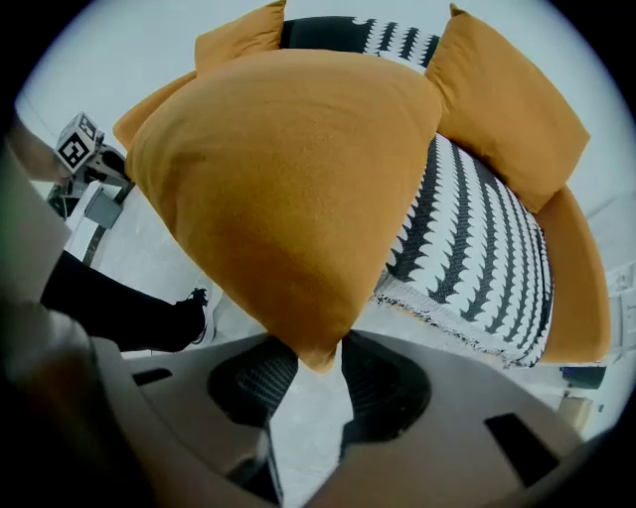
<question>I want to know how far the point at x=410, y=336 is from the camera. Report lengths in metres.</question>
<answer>0.443 m.</answer>
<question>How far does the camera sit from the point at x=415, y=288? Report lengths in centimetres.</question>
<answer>16.1 cm.</answer>
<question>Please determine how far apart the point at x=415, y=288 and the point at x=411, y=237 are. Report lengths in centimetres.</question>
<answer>6.1 cm.</answer>
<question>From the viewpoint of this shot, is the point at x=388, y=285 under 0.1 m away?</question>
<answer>No.</answer>
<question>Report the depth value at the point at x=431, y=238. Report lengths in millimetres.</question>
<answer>161 mm.</answer>
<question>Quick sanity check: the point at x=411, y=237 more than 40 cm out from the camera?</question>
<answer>No.</answer>
